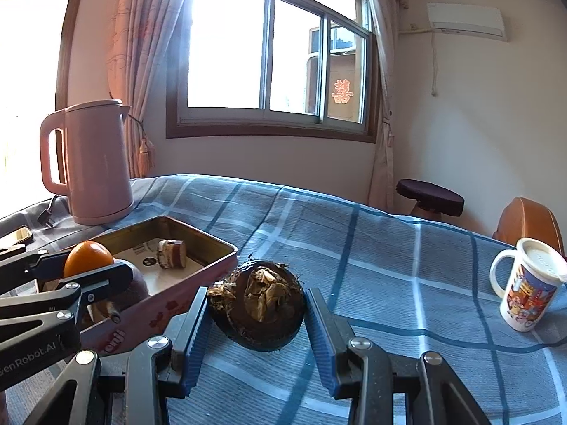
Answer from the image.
[request] To make the orange fruit seen at column 88, row 256 bump the dark fruit seen at column 257, row 306 by a sideways shove, should the shove go rightward or leftward, as the camera sees it?
[reply] rightward
[request] Which sideways nudge to the pink kettle is the risky one with the dark fruit seen at column 257, row 306 nearby, left or right from the camera's view?
[reply] right
[request] Counting pixel rows from the top of the image, which of the pink kettle or the orange fruit seen at column 88, row 256 has the higher row index?
[reply] the orange fruit
[request] To make 'the dark fruit seen at column 257, row 306 is ___ the camera than the pink kettle' true, which would you put in the blank, farther from or closer to?
[reply] closer to
[request] If the camera fired its flash, would the pink kettle catch less of that light than the orange fruit seen at column 88, row 256?
[reply] yes
